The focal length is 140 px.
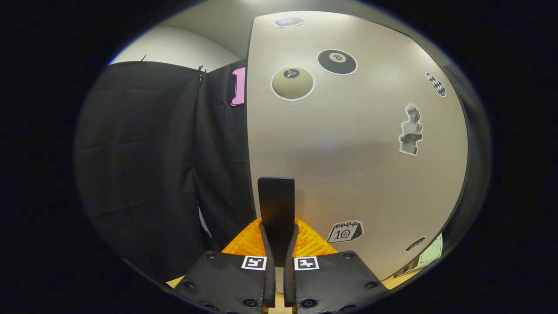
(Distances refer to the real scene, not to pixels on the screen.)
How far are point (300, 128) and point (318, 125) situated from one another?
1.8 centimetres

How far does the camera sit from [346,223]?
0.134 meters

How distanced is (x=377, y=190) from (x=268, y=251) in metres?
0.125

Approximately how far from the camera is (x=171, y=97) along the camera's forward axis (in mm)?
615

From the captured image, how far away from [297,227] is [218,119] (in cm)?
78.0

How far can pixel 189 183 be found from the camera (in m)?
0.618

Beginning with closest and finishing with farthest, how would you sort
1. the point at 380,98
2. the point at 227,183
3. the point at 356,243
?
1. the point at 380,98
2. the point at 356,243
3. the point at 227,183

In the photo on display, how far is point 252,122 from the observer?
14.3cm

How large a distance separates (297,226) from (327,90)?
0.494ft

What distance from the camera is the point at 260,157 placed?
0.475 ft

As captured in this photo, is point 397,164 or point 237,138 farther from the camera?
point 237,138

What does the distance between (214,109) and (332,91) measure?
79.1 cm

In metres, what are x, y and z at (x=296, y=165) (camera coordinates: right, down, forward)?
(0.017, 0.006, 0.138)

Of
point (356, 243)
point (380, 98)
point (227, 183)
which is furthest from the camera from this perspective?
point (227, 183)

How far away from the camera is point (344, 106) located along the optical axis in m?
0.119

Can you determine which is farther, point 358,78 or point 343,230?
point 343,230

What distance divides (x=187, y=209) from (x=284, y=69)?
806mm

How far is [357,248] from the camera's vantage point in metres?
0.134

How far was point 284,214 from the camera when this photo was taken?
107 millimetres

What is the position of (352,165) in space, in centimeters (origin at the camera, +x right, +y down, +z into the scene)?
(7.2, 0.6, 12.4)

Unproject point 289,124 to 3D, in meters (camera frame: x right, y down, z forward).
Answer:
(0.010, -0.041, 0.134)

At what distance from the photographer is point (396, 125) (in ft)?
0.338
